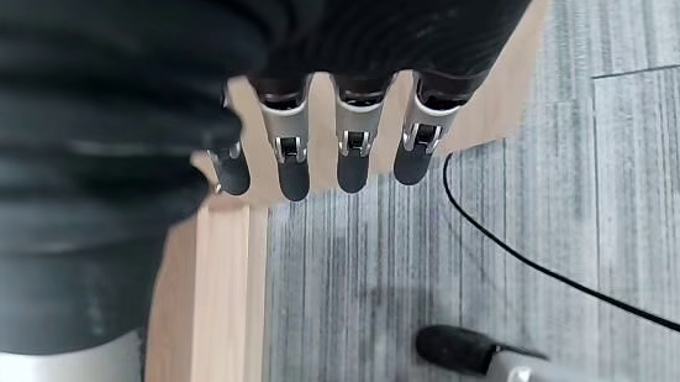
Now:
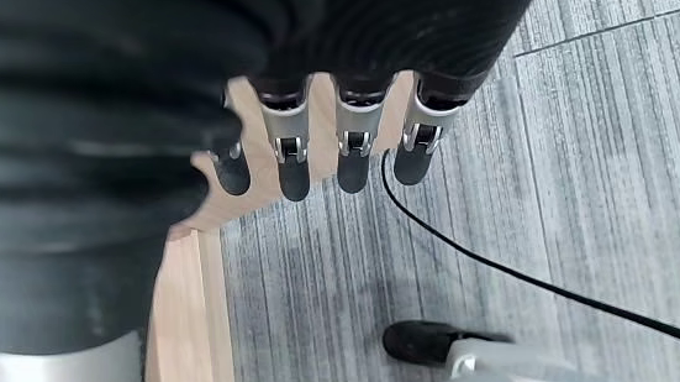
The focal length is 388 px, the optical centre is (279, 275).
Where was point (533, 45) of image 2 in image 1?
[614, 69]
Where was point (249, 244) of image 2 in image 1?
[296, 227]
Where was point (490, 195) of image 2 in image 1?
[549, 213]
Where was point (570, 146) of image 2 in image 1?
[638, 176]
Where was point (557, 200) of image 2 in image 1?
[616, 228]
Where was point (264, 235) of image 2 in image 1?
[312, 221]
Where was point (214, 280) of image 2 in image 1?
[257, 257]
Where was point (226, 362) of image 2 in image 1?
[257, 338]
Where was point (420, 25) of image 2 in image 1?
on the gripper
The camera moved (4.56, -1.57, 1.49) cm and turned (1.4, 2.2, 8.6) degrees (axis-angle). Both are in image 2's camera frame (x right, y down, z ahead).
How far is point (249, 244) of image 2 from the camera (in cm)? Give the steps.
In image 1: (296, 227)
Lens distortion: small
Corrected for the turn = (296, 227) rotated by (-1.4, -2.2, -8.6) degrees = (274, 236)
Parallax in x = 274 - 249 = 25 px
Pixels from centre = 274 - 279 = -5 px
Depth = (focal length * move right - pixels from centre * move ahead) / parallax = (388 * 4.56 - (-5) * 1.49) / 25 = (1769.28 - (-7.45)) / 25 = 1776.73 / 25 = 71.1 cm
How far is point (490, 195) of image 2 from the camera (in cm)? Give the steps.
In image 1: (549, 213)
Lens distortion: small
Corrected for the turn = (549, 213) rotated by (-1.4, -2.2, -8.6) degrees = (515, 187)
Parallax in x = 515 - 490 = 25 px
Pixels from centre = 515 - 279 = 236 px
Depth = (focal length * move right - pixels from centre * move ahead) / parallax = (388 * 4.56 - 236 * 1.49) / 25 = (1769.28 - 351.64) / 25 = 1417.64 / 25 = 56.7 cm
